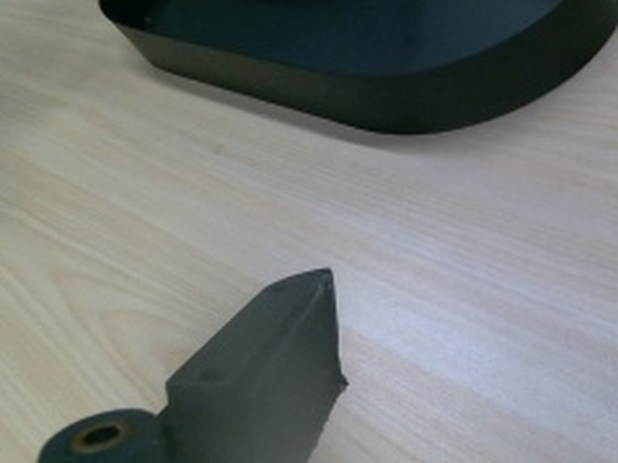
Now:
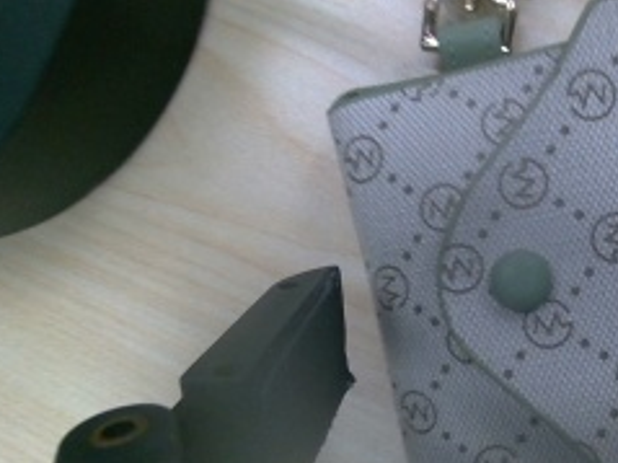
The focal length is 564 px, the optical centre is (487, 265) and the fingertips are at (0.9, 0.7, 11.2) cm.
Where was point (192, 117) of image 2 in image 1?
[613, 54]
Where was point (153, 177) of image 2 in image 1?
[592, 82]
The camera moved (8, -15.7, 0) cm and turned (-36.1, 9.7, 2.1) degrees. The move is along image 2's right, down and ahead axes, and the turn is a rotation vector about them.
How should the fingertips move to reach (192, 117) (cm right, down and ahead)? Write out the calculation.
Match in image 1: (613, 54)
Lens distortion: small
With the camera's turn undone = (613, 54) rotated by (36.1, -9.7, -2.1) degrees = (541, -576)
Disparity in y = -576 − 117 = -693 px
Pixels from centre = -576 − 265 = -841 px
Depth = (focal length × move down − pixels from centre × move ahead) ÷ disparity = (564 × (-15.7) − (-841) × 0) ÷ (-693) = (-8854.8 − 0) ÷ (-693) = -8854.8 ÷ (-693) = 12.8 cm
Right of the camera = (x − centre x) × depth ÷ focal length = (192 − 487) × 12.8 ÷ 564 = -6.7 cm
Down from the camera = (y − centre y) × depth ÷ focal length = (117 − 265) × 12.8 ÷ 564 = -3.4 cm
From the fingertips = (right, down, depth) − fingertips = (-6.7, -3.4, 12.8) − (0.9, 0.7, 11.2) = (-7.6, -4.1, 1.6) cm
If I closed now, would that point be between the fingertips? no
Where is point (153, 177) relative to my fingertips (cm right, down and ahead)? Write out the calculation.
Match in image 1: (592, 82)
Lens distortion: small
With the camera's turn undone = (592, 82) rotated by (36.1, -9.7, -2.1) degrees = (505, -505)
Disparity in y = -505 − 177 = -682 px
Pixels from centre = -505 − 265 = -770 px
Depth = (focal length × move down − pixels from centre × move ahead) ÷ disparity = (564 × (-15.7) − (-770) × 0) ÷ (-682) = (-8854.8 − 0) ÷ (-682) = -8854.8 ÷ (-682) = 13.0 cm
Right of the camera = (x − centre x) × depth ÷ focal length = (153 − 487) × 13.0 ÷ 564 = -7.7 cm
Down from the camera = (y − centre y) × depth ÷ focal length = (177 − 265) × 13.0 ÷ 564 = -2.0 cm
From the fingertips = (right, down, depth) − fingertips = (-7.7, -2.0, 13.0) − (0.9, 0.7, 11.2) = (-8.6, -2.7, 1.8) cm
If I closed now, would that point be between the fingertips? no
